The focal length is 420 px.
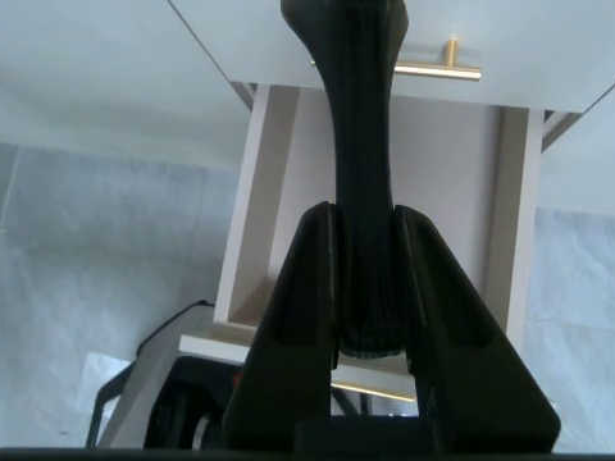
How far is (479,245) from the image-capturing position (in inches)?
24.78

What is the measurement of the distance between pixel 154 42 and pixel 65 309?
3.321 ft

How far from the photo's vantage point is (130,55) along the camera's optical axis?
463 millimetres

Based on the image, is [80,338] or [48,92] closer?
[48,92]

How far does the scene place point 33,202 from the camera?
1241 millimetres

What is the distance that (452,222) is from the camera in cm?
64.3

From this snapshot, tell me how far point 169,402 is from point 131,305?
417 mm

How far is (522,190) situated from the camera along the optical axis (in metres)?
0.498

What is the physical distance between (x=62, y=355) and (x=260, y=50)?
1.124 metres

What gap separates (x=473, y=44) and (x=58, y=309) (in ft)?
4.094

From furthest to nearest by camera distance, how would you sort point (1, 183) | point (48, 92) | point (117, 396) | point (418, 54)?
1. point (1, 183)
2. point (117, 396)
3. point (48, 92)
4. point (418, 54)

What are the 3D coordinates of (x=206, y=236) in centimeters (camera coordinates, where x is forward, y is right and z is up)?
(115.5, -27.0, -1.6)

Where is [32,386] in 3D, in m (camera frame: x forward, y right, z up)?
(1.195, -0.752, -0.428)

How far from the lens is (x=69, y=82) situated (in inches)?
22.50

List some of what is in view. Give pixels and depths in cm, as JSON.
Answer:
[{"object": "open drawer", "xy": [465, 231], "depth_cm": 63.7}, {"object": "utensil", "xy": [356, 114], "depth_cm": 13.9}]

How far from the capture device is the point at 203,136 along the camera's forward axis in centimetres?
72.1

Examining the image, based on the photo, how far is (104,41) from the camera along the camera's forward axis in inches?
17.32

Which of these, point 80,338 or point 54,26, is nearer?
point 54,26
